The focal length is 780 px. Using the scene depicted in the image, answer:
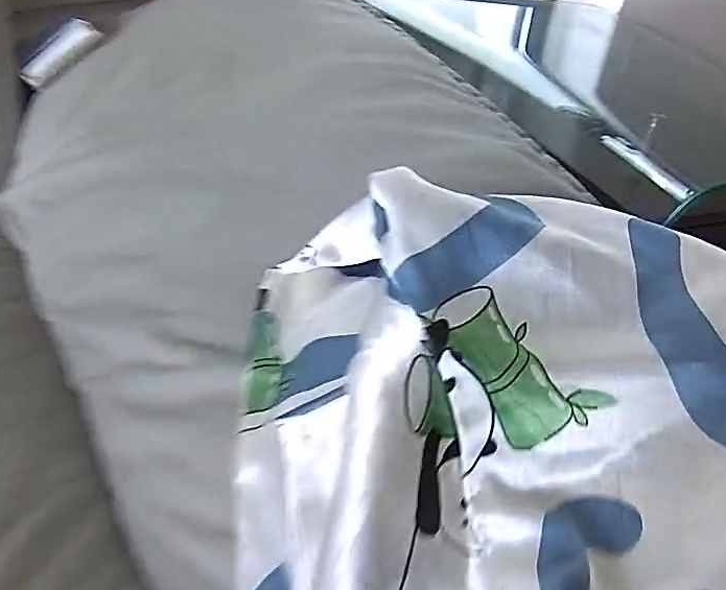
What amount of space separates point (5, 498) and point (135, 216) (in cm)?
17.9

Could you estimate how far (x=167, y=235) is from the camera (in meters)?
0.419

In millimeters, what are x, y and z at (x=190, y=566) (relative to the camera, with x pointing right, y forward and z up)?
(-70, 297, -109)

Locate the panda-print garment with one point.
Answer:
[557, 492]

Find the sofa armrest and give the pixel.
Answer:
(223, 158)

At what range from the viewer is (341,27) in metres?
0.584

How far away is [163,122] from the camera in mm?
484

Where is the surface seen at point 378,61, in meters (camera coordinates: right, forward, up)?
(0.014, 0.547, 0.171)

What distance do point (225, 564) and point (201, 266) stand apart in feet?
0.537

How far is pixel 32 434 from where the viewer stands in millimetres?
364

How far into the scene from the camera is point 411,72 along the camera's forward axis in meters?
0.541

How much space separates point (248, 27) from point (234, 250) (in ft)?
0.827

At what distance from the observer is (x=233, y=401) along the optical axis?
1.127 ft

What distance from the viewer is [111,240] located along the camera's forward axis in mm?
427

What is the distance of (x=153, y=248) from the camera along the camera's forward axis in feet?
1.364

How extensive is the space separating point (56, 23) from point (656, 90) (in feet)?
2.066
